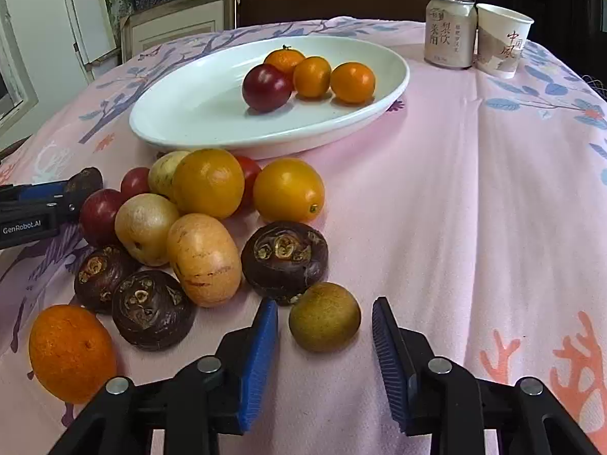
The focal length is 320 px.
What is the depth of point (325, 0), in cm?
92.7
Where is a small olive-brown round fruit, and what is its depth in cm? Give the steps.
Position in the image: (324, 316)
Edges: (298, 297), (350, 340)
Span in pixels = sqrt((350 - 298)^2 + (340 - 297)^2) = 67 px
Real span ≈ 2.7 cm
Distance from the camera = focal length * real span / span in pixels = 320 * 2.7 / 67 = 12.9 cm
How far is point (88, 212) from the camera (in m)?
0.155
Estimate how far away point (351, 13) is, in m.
0.940
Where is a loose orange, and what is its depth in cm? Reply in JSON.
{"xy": [71, 354], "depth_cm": 9.1}
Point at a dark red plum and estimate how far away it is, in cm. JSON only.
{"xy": [265, 88], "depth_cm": 23.3}
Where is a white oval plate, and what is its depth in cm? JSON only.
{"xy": [191, 109], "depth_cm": 28.4}
